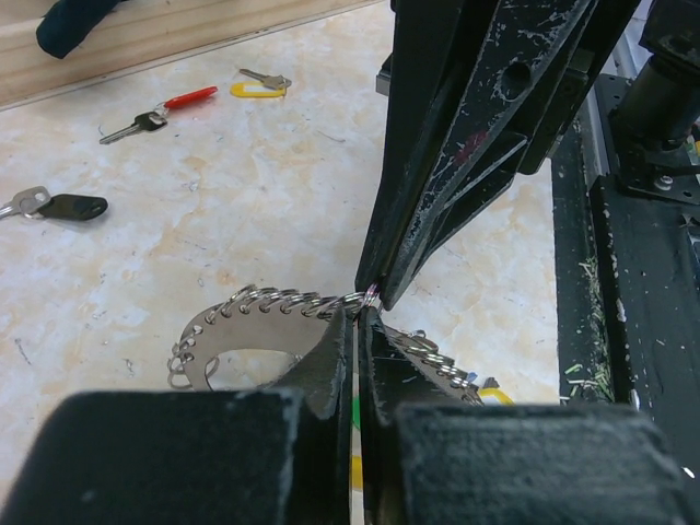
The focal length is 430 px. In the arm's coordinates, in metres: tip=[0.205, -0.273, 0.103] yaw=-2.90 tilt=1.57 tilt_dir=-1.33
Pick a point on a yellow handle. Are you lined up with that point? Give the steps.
Yellow handle: pixel (244, 90)
Going straight down, the gripper lands at: (358, 318)
Gap right in the image ≈ -0.104 m
Gap up in the image ≈ 0.289 m
Image right, in the arm's axes = (cos(yaw), sin(yaw)) = (cos(-2.90), sin(-2.90)) = (-0.971, -0.239)
Image up, in the arm's axes = (-sin(yaw), cos(yaw)) = (0.239, -0.971)
Move = gap right × image right + gap up × image up = -0.104 × (-0.971, -0.239) + 0.289 × (0.239, -0.971) = (0.170, -0.256) m
Target = tip + move = (0.205, -0.273) + (0.170, -0.256) = (0.375, -0.529) m
Length of the move = √(0.170² + (-0.256)²) = 0.307 m
Lined up (within 0.02 m)? 0.307 ≥ 0.02, so no
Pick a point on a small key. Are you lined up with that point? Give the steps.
Small key: pixel (151, 120)
Going straight down, the gripper lands at: (358, 318)
Gap right in the image ≈ -0.167 m
Gap up in the image ≈ 0.228 m
Image right, in the arm's axes = (cos(yaw), sin(yaw)) = (cos(-2.90), sin(-2.90)) = (-0.971, -0.239)
Image up, in the arm's axes = (-sin(yaw), cos(yaw)) = (0.239, -0.971)
Move = gap right × image right + gap up × image up = -0.167 × (-0.971, -0.239) + 0.228 × (0.239, -0.971) = (0.217, -0.181) m
Target = tip + move = (0.205, -0.273) + (0.217, -0.181) = (0.422, -0.454) m
Length of the move = √(0.217² + (-0.181)²) = 0.283 m
Lined up (within 0.02 m)? 0.283 ≥ 0.02, so no
